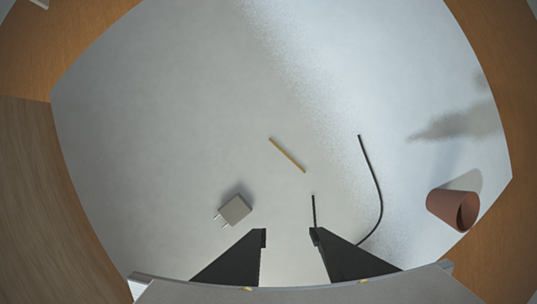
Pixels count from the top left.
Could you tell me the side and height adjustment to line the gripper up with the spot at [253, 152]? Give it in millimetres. Slide 35 mm left and 34 mm up.
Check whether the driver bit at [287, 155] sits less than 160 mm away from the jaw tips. no
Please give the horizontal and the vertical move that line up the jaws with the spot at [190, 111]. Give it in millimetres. It needs 132 mm left and 97 mm up.
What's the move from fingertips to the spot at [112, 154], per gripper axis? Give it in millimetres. It's 294 mm left, 30 mm up and 204 mm forward.
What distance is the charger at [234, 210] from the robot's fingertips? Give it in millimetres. Something like 198 mm.
